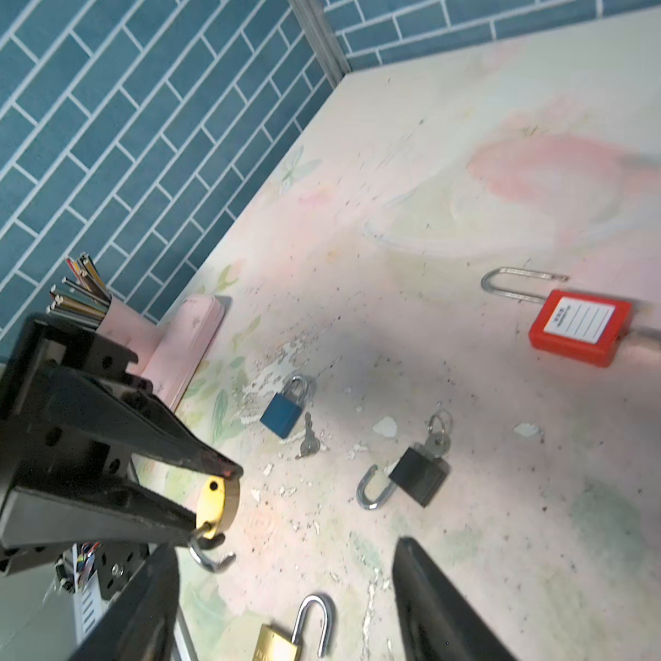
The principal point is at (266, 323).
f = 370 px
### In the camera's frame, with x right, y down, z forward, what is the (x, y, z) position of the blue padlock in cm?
(0.0, 6.7, 37.8)

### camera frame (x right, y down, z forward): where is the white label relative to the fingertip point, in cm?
(20.2, -6.8, 15.5)

